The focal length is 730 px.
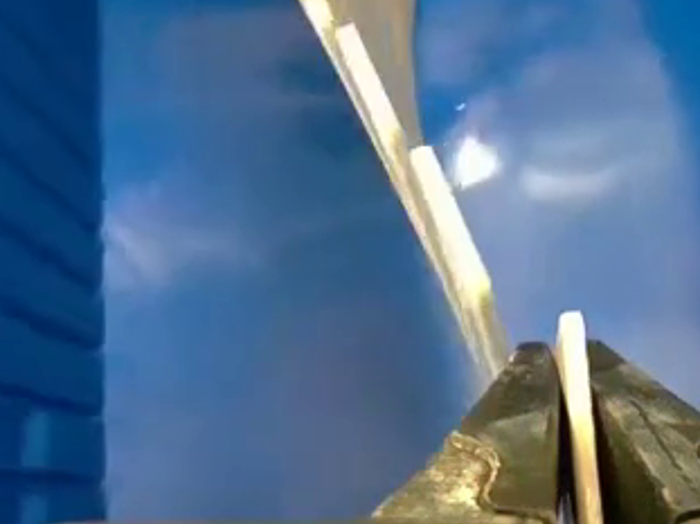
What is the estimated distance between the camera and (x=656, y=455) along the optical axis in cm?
6.5

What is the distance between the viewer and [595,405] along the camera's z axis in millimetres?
81

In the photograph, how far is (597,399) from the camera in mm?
81

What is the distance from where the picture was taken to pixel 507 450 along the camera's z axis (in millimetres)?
69

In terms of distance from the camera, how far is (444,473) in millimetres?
66

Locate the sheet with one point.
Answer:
[395, 84]

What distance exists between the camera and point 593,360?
9.3 centimetres
